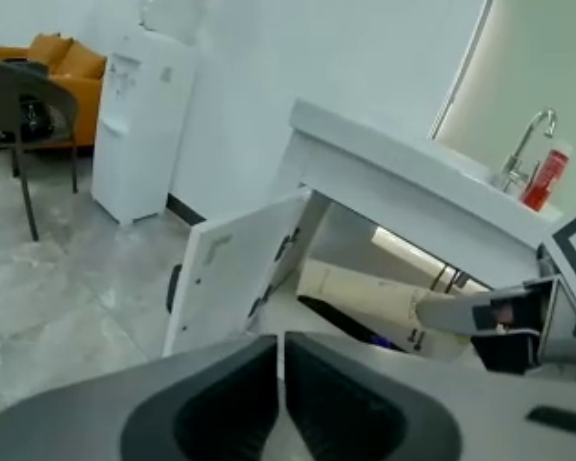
1. How far away does the cabinet door seen at (232, 265) sit from the point where this was shot? Tell me briefly.
39.5 centimeters from the camera.
2. Which is at a greater distance from the camera, the spot at pixel (124, 181) or the spot at pixel (493, 241)? Answer in a sentence.
It's the spot at pixel (124, 181).
3. Of the two, the spot at pixel (57, 2) and the spot at pixel (352, 172), which is closest to the camera? Answer in a sentence.
The closer one is the spot at pixel (352, 172).
